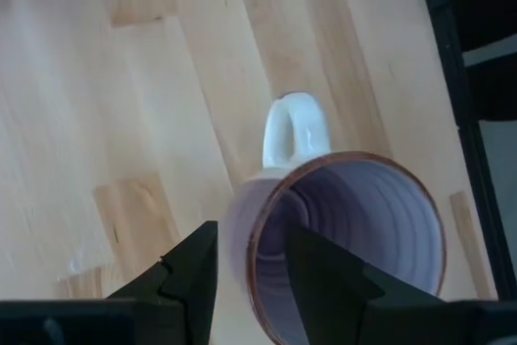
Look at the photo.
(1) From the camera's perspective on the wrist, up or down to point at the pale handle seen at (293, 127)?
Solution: up
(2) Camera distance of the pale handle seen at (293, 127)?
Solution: 149 mm
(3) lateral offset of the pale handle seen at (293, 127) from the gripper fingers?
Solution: 22 mm to the right
